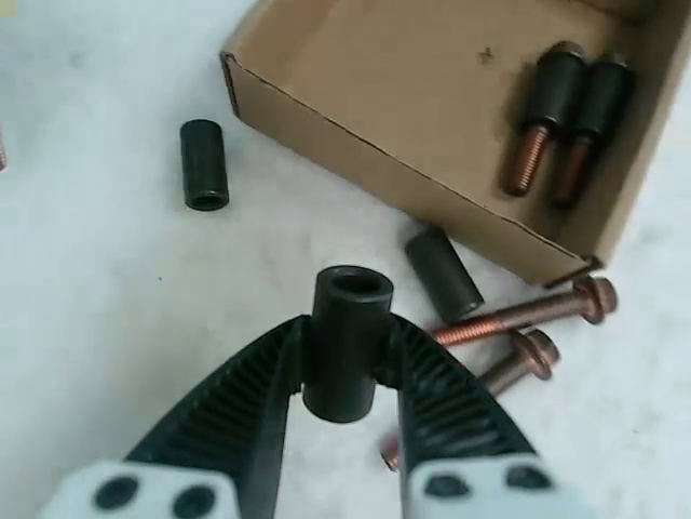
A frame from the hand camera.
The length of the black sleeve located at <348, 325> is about 40 mm.
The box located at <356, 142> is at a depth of 180 mm.
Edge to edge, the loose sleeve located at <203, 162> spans 17 mm.
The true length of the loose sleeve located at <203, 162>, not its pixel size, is 40 mm.
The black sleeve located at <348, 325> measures 16 mm across.
